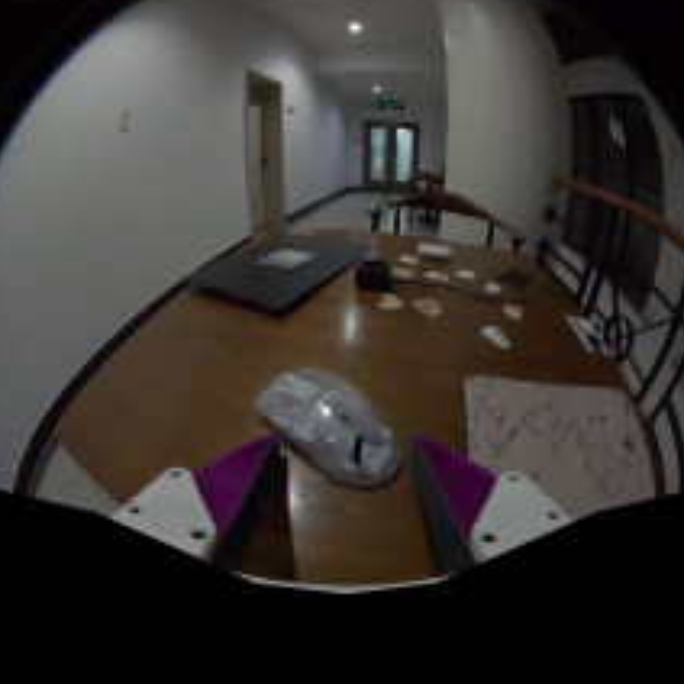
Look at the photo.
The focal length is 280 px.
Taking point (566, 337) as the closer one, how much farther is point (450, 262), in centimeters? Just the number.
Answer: 19.8
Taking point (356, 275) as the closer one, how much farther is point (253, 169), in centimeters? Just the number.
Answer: 236.6
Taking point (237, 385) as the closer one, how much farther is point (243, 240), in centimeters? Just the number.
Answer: 253.5
